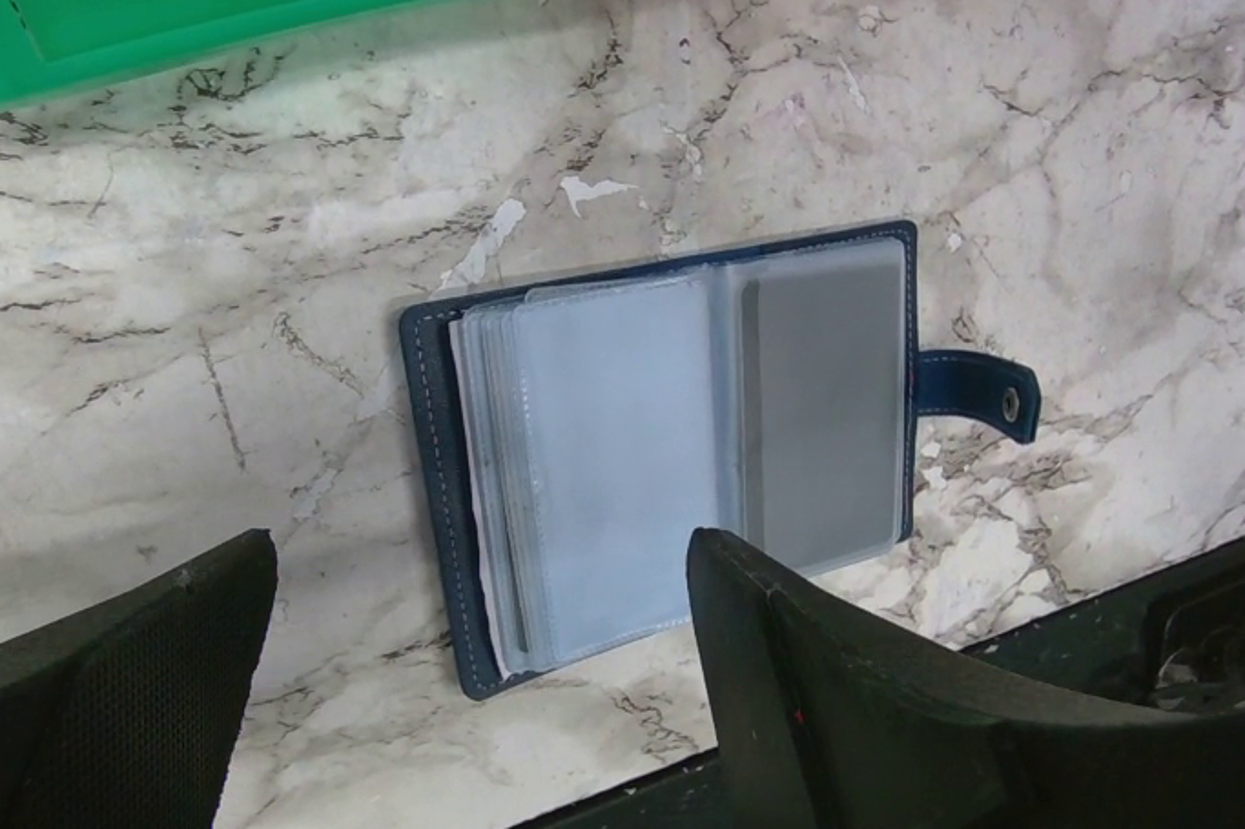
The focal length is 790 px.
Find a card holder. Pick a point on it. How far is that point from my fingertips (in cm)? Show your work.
Where the fingertips would meet: pixel (481, 546), depth: about 14.9 cm
Card holder: pixel (633, 418), depth: about 19.9 cm
Forward = object depth - fingertip depth = 19.9 - 14.9 = 5.0 cm
Right of the fingertips: about 3.6 cm
Down from the fingertips: about -2.6 cm
Straight-line distance = sqrt(forward^2 + right^2 + down^2) = sqrt(5.0^2 + 3.6^2 + (-2.6)^2) = 6.7 cm
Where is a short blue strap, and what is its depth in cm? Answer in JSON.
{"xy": [976, 387], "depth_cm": 23.5}
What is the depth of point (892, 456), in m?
0.240
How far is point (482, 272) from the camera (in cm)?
18.7
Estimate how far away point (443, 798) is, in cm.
21.9
